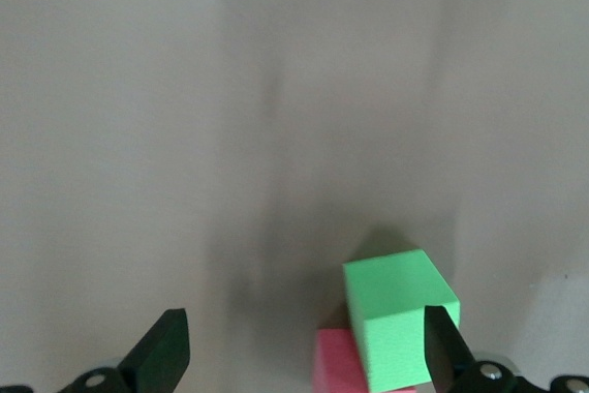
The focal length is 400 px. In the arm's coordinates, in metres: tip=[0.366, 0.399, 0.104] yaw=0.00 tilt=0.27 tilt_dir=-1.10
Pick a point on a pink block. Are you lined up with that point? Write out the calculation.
Pink block: at (341, 391)
Going straight down, the gripper lands at: (294, 202)
Offset right in the picture ≈ 0.022 m
Offset up in the picture ≈ -0.108 m
Picture right, in the arm's axes = (cos(yaw), sin(yaw)) = (cos(0.00), sin(0.00)) = (1.000, 0.000)
Picture up, in the arm's axes = (-sin(yaw), cos(yaw)) = (0.000, 1.000)
Move = offset right × picture right + offset up × picture up = 0.022 × (1.000, 0.000) + (-0.108) × (0.000, 1.000) = (0.022, -0.108) m
Target = tip + move = (0.366, 0.399) + (0.022, -0.108) = (0.388, 0.291) m
Length of the move = √(0.022² + (-0.108)²) = 0.110 m
Lined up (within 0.02 m)? 0.110 ≥ 0.02, so no
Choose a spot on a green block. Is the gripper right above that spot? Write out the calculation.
Green block: at (391, 288)
Going straight down, the gripper lands at: (294, 202)
Offset right in the picture ≈ 0.058 m
Offset up in the picture ≈ -0.049 m
Picture right, in the arm's axes = (cos(yaw), sin(yaw)) = (cos(0.00), sin(0.00)) = (1.000, 0.000)
Picture up, in the arm's axes = (-sin(yaw), cos(yaw)) = (0.000, 1.000)
Move = offset right × picture right + offset up × picture up = 0.058 × (1.000, 0.000) + (-0.049) × (0.000, 1.000) = (0.058, -0.049) m
Target = tip + move = (0.366, 0.399) + (0.058, -0.049) = (0.424, 0.350) m
Length of the move = √(0.058² + (-0.049)²) = 0.076 m
Lined up (within 0.02 m)? 0.076 ≥ 0.02, so no
